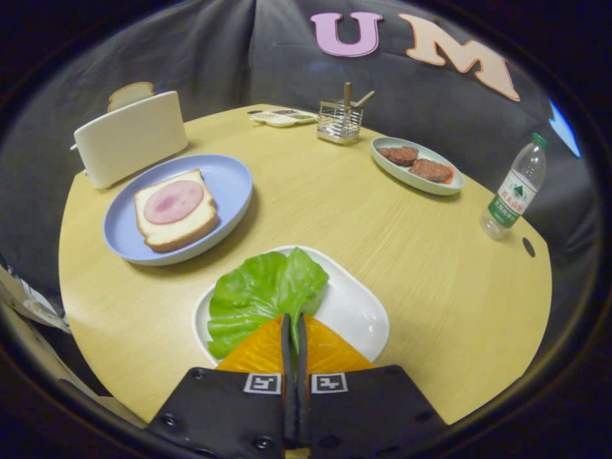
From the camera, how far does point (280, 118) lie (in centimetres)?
50.7

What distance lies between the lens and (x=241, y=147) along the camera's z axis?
392mm

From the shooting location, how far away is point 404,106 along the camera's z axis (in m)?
0.488

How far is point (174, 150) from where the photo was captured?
33.9 centimetres

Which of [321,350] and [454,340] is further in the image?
[454,340]

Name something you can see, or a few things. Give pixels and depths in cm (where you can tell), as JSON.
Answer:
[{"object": "blue plate", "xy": [232, 181], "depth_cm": 27.1}, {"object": "toaster", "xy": [129, 137]}, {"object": "greens", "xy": [256, 296], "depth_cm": 15.5}, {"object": "bread", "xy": [176, 217], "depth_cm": 21.0}, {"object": "white tray", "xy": [359, 312], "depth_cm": 16.8}, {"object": "wire caddy", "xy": [338, 122]}]

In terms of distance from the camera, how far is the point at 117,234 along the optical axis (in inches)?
7.41

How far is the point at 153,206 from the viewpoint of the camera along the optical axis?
0.215 m

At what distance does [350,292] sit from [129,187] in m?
0.341

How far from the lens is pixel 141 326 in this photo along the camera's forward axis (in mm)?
138

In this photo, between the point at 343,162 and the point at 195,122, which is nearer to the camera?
the point at 343,162

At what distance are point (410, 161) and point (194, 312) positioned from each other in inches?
18.04

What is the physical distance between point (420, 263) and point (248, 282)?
7.55 inches

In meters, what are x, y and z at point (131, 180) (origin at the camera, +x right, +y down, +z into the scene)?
(-0.338, -0.117, 0.291)

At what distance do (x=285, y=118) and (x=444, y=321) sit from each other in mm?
615

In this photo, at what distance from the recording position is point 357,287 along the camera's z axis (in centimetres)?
18.1

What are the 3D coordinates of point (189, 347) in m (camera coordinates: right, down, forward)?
(-0.104, 0.120, 0.135)
